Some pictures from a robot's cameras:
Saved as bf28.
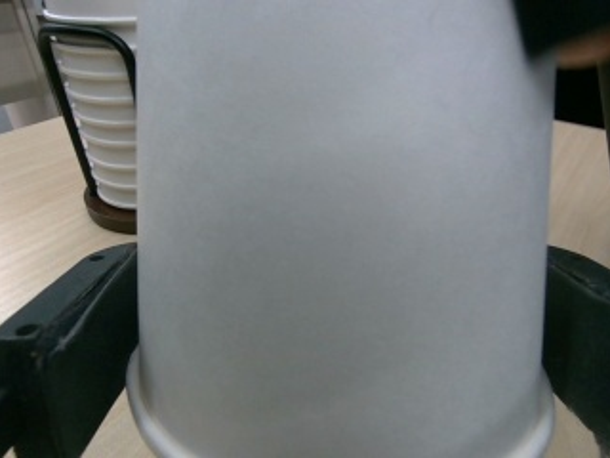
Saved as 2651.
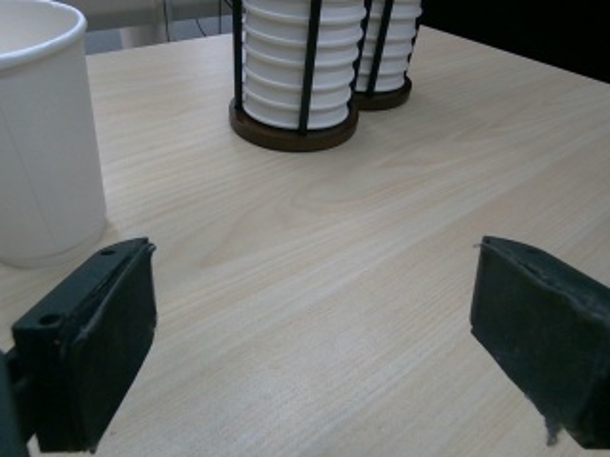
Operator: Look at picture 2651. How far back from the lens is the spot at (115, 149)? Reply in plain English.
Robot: Depth: 29.3 centimetres.
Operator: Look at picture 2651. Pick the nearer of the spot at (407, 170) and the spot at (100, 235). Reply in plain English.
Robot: The spot at (100, 235) is closest.
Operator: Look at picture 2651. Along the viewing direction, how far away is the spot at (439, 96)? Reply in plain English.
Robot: Somewhere near 41.8 centimetres.
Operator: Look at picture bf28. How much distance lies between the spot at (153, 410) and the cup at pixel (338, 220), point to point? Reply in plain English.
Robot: Just about 5.1 centimetres.
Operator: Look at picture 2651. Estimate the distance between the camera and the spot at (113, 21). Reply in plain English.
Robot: That's 153.7 centimetres.
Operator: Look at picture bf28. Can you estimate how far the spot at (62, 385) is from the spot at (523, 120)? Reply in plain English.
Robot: Around 7.9 centimetres.
